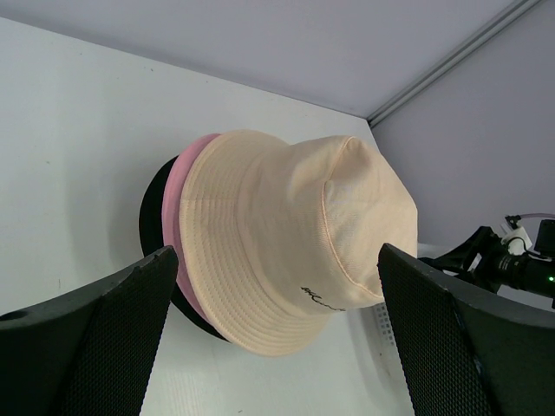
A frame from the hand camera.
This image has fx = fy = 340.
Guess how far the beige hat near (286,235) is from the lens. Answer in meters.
0.285 metres

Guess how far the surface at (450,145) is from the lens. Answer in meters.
0.889 metres

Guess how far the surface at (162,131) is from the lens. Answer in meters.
0.529 metres

